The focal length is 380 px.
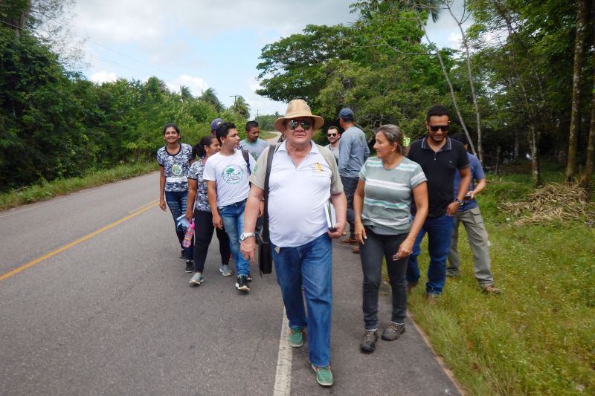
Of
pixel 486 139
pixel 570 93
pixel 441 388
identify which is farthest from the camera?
pixel 486 139

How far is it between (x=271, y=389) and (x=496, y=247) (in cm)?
486

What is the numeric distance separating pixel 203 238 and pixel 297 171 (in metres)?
2.36

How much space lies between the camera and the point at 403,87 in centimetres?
1523

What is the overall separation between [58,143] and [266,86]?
20708mm

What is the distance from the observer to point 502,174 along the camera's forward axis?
1995 cm

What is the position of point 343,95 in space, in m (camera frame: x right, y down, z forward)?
(2.08, -4.68, 17.09)

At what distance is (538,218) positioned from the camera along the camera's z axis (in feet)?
26.3

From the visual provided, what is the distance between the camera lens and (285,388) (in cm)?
281

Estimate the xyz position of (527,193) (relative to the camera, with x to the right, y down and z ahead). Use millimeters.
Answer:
(6044, -117, 9852)

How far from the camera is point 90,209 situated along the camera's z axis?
10117 mm

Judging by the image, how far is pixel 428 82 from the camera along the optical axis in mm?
19234

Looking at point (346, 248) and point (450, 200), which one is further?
point (346, 248)

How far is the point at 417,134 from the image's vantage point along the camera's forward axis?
15.0m

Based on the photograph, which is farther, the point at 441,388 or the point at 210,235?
the point at 210,235

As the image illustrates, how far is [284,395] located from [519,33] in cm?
1284

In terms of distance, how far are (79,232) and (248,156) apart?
4.76 m

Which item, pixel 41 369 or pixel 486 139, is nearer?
pixel 41 369

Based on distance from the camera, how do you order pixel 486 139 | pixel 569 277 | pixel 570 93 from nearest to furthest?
pixel 569 277
pixel 570 93
pixel 486 139

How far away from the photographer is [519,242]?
662 cm

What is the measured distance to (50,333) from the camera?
11.9ft

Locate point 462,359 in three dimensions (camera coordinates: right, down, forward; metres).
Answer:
(1.33, 1.30, 3.03)

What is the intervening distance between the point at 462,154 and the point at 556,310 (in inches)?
78.1
